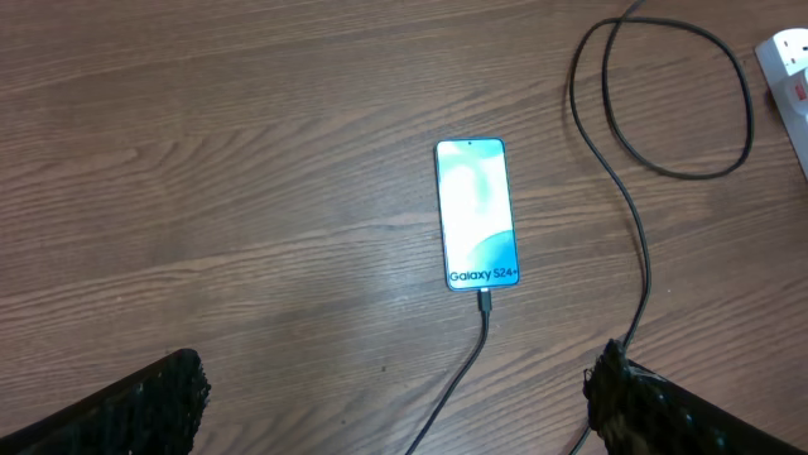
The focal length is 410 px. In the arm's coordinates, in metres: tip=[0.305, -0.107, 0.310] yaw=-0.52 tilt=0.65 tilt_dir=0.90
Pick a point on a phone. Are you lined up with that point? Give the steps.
Phone: pixel (481, 258)
Spot straight below the gripper: (365, 319)
Gap right in the picture ≈ 0.116 m
Gap up in the picture ≈ 0.063 m
Picture right, in the arm's axes = (cos(yaw), sin(yaw)) = (cos(-0.52), sin(-0.52)) = (0.868, -0.497)
Picture up, in the arm's axes = (-sin(yaw), cos(yaw)) = (0.497, 0.868)
Move = gap right × picture right + gap up × picture up = 0.116 × (0.868, -0.497) + 0.063 × (0.497, 0.868) = (0.132, -0.003) m
Goal = tip + move = (0.305, -0.107) + (0.132, -0.003) = (0.437, -0.110) m
Distance to move = √(0.132² + (-0.003)²) = 0.132 m
Lined up (within 0.02 m)? 0.132 ≥ 0.02, so no
